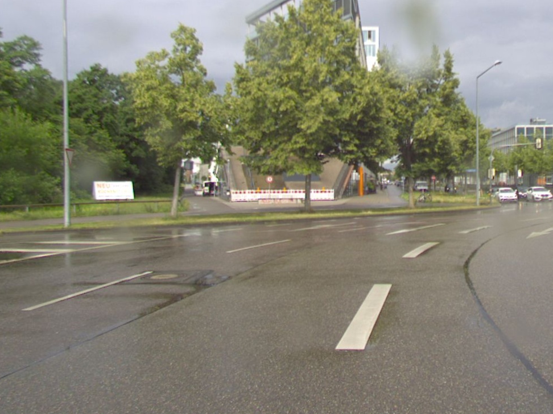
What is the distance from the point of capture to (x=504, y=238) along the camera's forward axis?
13851mm

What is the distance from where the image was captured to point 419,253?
11.4 m

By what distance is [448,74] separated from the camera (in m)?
38.0

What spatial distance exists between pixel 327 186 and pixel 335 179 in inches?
112

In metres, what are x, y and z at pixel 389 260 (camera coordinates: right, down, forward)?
(2.09, 0.97, 10.35)

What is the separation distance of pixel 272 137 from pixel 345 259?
21.2 metres

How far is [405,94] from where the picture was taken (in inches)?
1377

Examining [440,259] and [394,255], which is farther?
[394,255]

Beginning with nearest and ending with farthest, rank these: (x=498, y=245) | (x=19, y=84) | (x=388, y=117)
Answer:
(x=498, y=245), (x=388, y=117), (x=19, y=84)

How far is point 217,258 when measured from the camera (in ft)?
40.2

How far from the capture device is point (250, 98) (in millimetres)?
29874

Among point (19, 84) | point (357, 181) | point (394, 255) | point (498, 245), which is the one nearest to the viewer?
point (394, 255)

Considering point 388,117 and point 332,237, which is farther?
point 388,117

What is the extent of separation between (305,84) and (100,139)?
38.5 metres

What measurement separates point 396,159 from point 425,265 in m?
30.0

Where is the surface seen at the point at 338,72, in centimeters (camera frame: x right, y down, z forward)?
(382, -791, 3401)

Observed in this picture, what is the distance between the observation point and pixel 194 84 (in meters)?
27.5

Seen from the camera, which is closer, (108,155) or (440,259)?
(440,259)

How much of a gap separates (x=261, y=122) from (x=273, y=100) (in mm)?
2001

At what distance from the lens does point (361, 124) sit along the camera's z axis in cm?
3192

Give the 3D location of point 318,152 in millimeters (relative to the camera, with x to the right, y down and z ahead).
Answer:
(2508, -3109, 33318)

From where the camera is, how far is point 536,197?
51.6 metres

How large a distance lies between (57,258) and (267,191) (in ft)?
149
